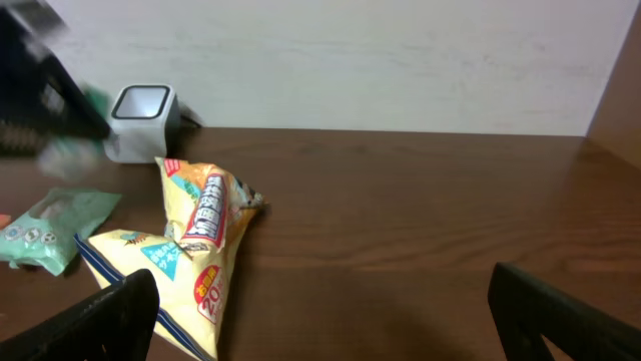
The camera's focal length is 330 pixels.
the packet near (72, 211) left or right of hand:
left
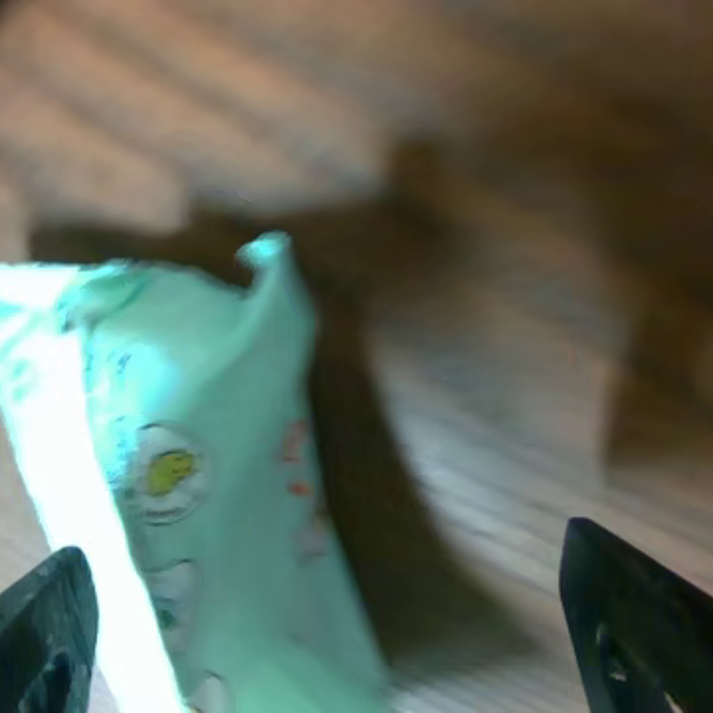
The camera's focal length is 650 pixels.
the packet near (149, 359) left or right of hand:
left
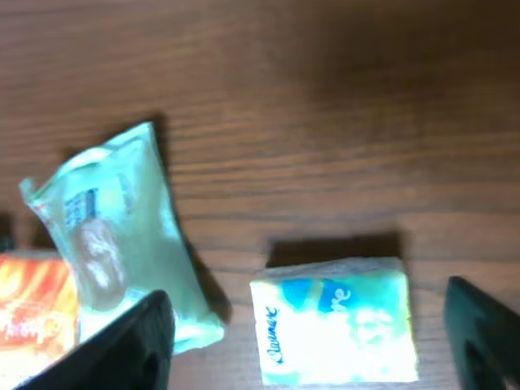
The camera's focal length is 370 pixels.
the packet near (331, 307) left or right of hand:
right
